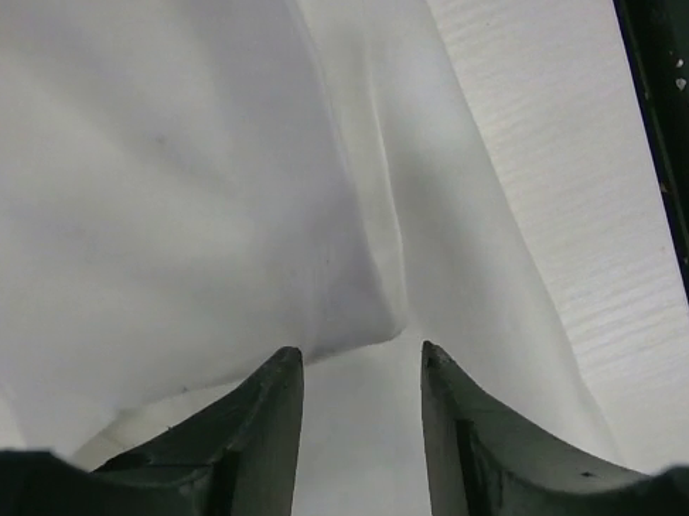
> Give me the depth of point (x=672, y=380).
Approx. 17.4 centimetres.
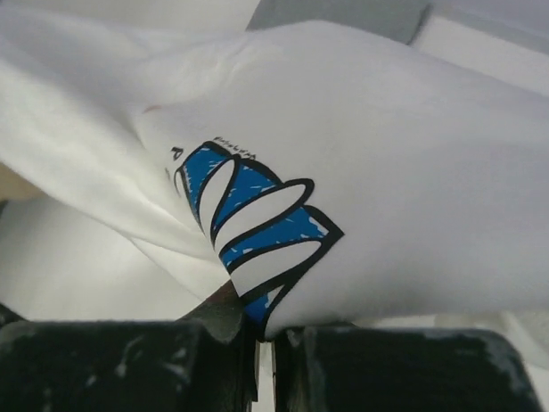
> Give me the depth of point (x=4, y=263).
Approx. 57.7 centimetres.
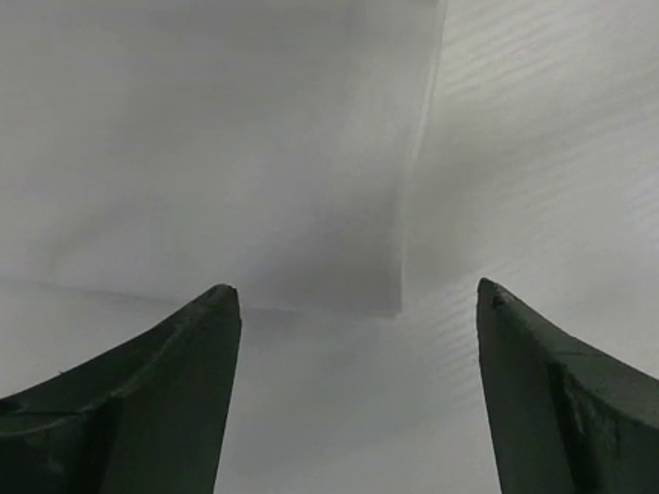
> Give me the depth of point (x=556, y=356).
Approx. 9.7 centimetres.
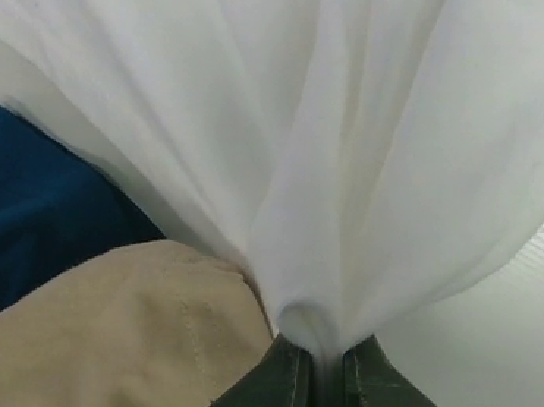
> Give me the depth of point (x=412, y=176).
Approx. 17.0 centimetres.
